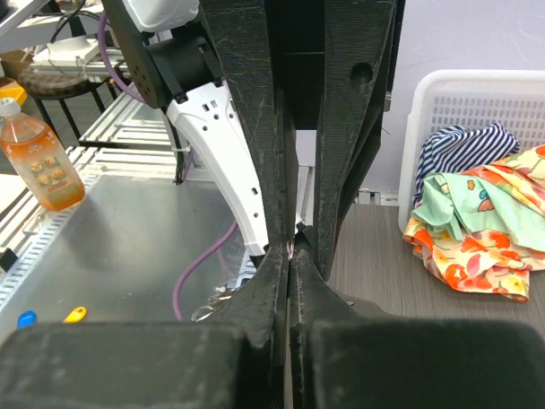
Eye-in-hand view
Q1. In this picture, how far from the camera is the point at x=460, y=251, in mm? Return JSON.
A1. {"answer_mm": 532}

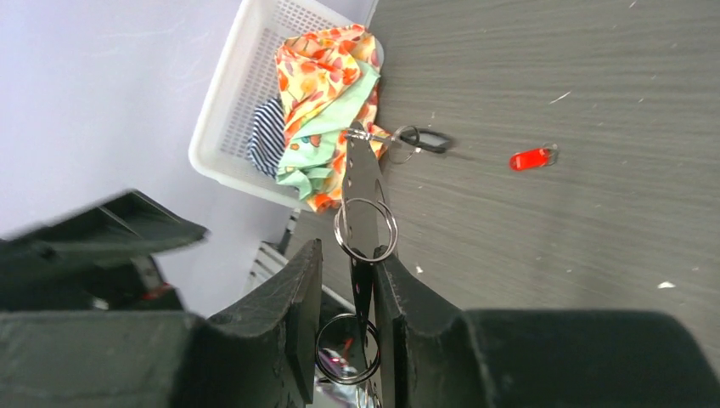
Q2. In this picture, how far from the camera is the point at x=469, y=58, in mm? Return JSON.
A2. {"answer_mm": 567}

